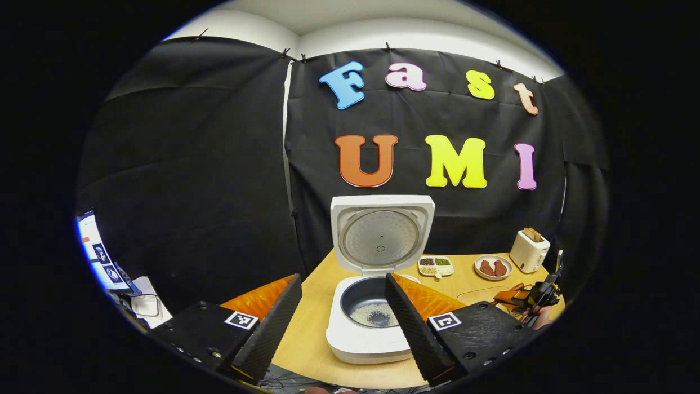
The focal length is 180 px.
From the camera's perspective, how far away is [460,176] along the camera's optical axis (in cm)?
76.2

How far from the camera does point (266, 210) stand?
842mm

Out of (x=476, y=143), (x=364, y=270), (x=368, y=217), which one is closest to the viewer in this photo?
(x=368, y=217)

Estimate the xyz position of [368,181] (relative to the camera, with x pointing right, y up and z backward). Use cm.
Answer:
(8.9, 8.9, -88.4)

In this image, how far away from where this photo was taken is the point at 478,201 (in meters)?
0.752

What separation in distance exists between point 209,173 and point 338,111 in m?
0.715

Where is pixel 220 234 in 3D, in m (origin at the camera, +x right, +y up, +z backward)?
(-0.563, -0.181, -0.618)

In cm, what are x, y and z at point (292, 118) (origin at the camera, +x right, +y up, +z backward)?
(-32.5, 50.4, -89.4)

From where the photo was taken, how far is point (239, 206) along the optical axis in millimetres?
705

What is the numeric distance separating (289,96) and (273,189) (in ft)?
2.082

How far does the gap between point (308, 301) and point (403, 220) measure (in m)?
0.413

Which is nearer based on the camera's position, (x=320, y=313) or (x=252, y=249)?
(x=320, y=313)

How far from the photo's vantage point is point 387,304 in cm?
39.5

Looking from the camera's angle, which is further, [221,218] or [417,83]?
[417,83]

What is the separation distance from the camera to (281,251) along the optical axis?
92.7cm

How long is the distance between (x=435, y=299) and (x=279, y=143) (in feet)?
3.220

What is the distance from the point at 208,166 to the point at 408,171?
2.952 feet

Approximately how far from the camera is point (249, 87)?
0.621 meters

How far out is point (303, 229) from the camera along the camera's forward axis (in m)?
1.009

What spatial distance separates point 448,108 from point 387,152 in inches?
17.09

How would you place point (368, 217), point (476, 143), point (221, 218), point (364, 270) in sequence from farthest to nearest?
point (476, 143) > point (221, 218) > point (364, 270) > point (368, 217)

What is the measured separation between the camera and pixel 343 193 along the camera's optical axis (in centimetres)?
92.0
